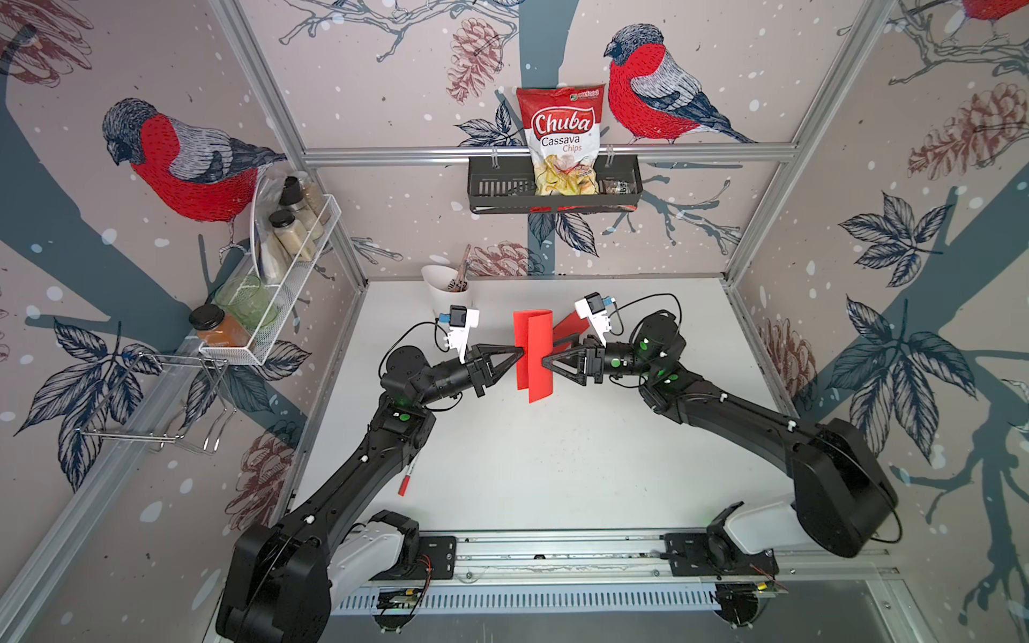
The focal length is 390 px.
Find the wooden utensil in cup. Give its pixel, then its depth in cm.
(456, 285), 111.1 cm
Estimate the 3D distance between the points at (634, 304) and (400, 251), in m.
0.81
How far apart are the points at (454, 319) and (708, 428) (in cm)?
42.2
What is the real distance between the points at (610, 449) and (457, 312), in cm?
50.4
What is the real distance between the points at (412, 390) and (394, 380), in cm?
3.4
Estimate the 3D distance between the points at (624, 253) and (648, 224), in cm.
11.7
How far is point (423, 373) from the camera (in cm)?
57.6
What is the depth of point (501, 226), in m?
1.16
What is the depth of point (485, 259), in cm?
123.8
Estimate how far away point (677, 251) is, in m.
1.24
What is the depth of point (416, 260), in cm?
123.9
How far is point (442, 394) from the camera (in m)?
0.64
